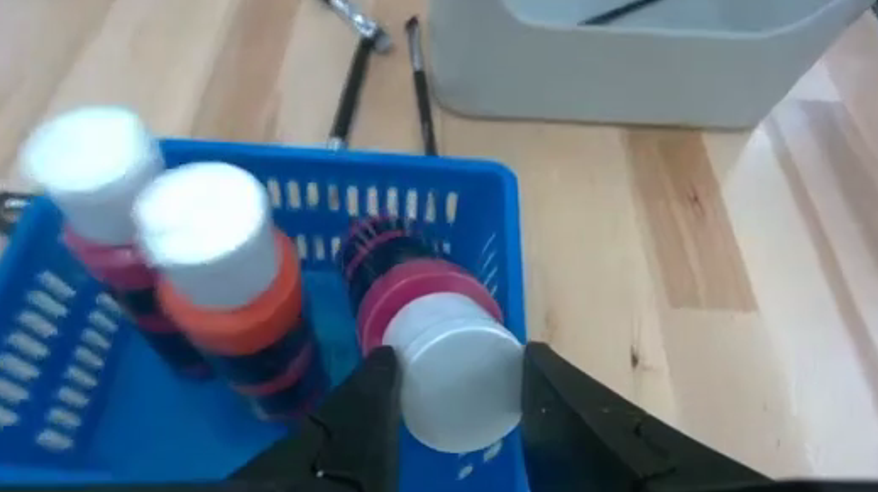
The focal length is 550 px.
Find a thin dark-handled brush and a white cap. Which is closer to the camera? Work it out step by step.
Thin dark-handled brush: pixel (411, 24), depth: about 31.7 cm
White cap: pixel (92, 158), depth: about 12.0 cm
Comparison: 12.0 < 31.7
Closer to the camera: white cap
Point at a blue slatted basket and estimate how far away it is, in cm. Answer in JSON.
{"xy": [12, 421], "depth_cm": 15.5}
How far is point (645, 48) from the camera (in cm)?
23.8
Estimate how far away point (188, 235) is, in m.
0.110
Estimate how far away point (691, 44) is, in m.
0.236
